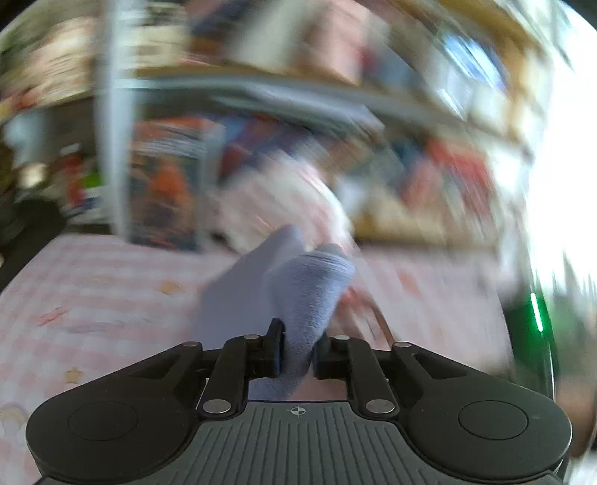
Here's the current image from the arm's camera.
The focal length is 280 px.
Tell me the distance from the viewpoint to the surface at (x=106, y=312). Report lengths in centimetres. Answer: The camera is 31.0 centimetres from the surface at (x=106, y=312).
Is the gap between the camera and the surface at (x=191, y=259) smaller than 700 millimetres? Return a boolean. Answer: true
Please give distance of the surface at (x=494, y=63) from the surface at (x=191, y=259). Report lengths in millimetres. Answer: Straight line: 724 millimetres.
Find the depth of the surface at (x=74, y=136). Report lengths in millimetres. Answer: Roughly 587 millimetres.
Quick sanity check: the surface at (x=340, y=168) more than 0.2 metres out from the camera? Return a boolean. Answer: true
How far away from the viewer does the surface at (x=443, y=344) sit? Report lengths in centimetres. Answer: The depth is 33.2 centimetres.
